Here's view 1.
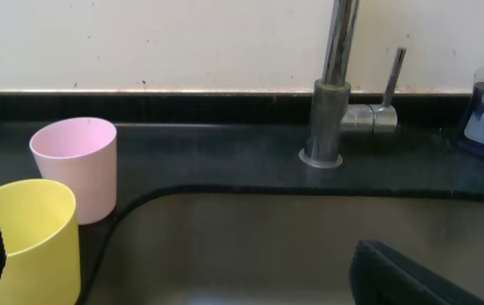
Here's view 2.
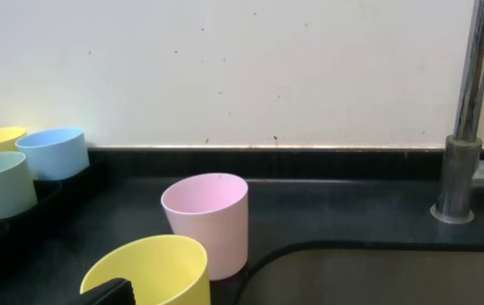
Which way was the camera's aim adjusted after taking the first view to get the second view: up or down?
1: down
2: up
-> 2: up
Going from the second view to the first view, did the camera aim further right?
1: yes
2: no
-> 1: yes
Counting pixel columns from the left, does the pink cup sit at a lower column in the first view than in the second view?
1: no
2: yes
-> 2: yes
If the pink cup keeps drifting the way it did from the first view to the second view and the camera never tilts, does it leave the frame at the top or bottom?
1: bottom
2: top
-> 1: bottom
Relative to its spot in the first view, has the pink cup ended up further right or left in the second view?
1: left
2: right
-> 2: right
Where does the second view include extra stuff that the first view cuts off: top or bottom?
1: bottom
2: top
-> 2: top
